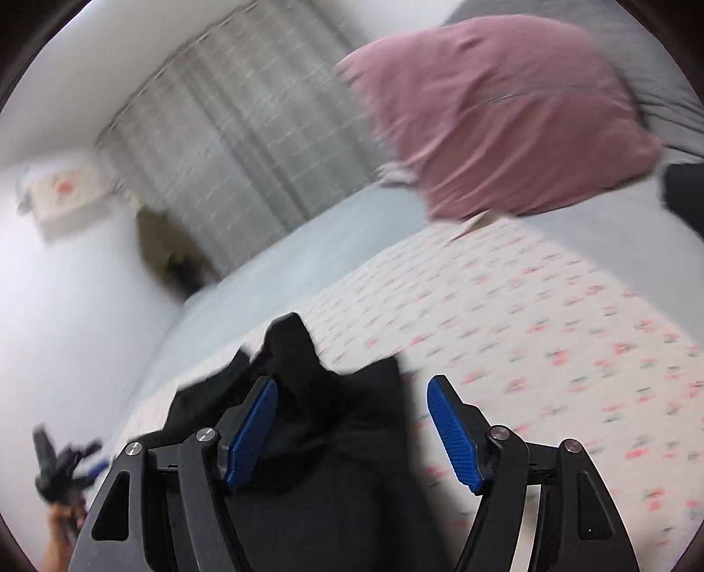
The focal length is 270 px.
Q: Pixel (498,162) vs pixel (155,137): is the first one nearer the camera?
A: yep
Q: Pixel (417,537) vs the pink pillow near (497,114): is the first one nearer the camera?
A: yep
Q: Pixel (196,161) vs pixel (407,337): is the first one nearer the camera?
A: nope
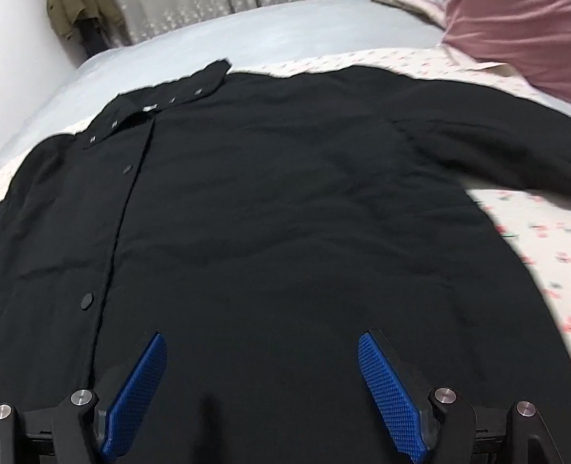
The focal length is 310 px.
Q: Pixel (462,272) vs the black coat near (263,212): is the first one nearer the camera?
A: yep
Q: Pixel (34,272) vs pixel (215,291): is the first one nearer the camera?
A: nope
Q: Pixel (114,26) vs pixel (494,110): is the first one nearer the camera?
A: nope
